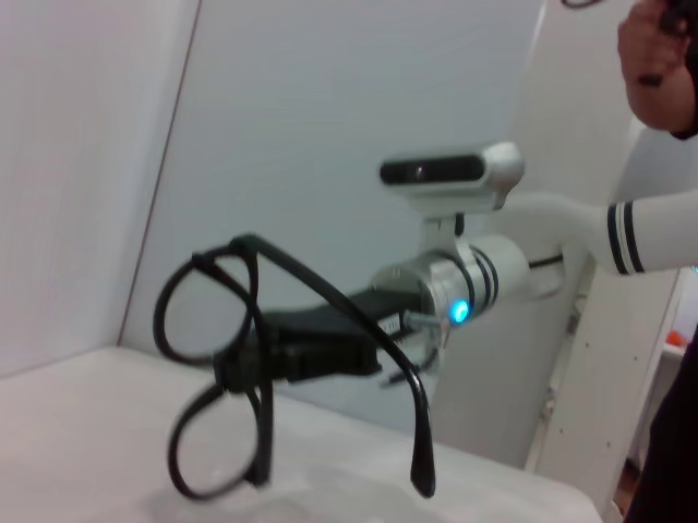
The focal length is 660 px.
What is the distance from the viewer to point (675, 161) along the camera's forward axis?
1.598 m

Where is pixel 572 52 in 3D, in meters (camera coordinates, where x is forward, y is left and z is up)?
(1.362, -0.467, 0.431)

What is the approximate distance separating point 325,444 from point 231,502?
18.0 centimetres

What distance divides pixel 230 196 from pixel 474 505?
0.431m

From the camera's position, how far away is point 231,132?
2.571 ft

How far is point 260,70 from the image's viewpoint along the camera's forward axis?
0.773 metres

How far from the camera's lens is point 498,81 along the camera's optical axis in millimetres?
733

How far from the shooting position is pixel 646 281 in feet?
5.593

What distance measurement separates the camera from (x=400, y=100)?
748mm

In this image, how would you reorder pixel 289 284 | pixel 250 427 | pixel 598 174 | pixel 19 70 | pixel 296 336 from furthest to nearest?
1. pixel 598 174
2. pixel 289 284
3. pixel 250 427
4. pixel 19 70
5. pixel 296 336

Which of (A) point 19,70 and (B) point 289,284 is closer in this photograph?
(A) point 19,70

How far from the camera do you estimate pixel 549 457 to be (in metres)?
1.786

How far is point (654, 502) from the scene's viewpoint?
0.939 metres

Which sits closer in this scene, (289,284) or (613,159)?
(289,284)

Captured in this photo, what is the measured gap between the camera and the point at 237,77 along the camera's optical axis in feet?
2.555

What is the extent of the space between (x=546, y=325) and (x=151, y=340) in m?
1.215

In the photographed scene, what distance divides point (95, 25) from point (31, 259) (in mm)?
220

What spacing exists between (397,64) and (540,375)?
1.232 m

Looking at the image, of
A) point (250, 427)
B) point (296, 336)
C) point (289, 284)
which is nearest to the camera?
point (296, 336)

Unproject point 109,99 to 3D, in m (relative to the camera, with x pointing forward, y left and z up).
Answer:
(0.659, 0.228, 0.162)

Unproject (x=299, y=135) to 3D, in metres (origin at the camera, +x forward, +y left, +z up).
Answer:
(0.769, 0.049, 0.149)

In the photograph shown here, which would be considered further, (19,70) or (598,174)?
(598,174)

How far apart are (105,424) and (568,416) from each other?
1457mm
